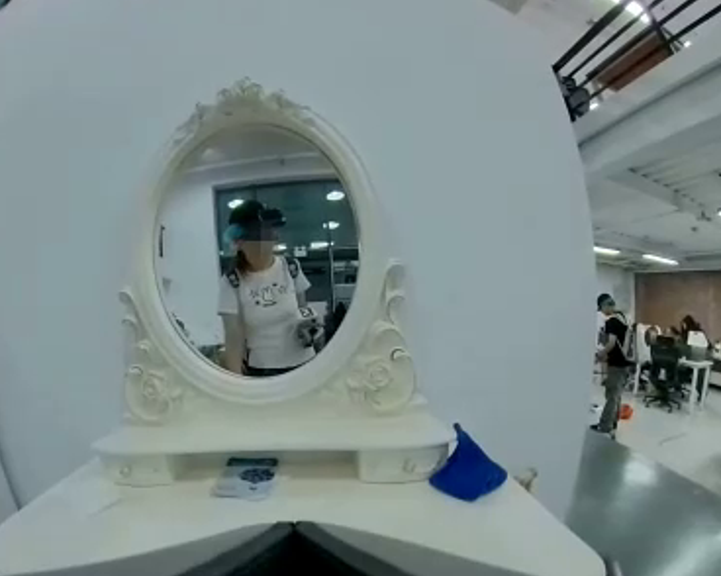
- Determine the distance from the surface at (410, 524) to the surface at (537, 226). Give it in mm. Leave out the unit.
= 729
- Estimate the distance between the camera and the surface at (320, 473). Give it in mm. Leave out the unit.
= 507
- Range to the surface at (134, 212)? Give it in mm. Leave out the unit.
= 572
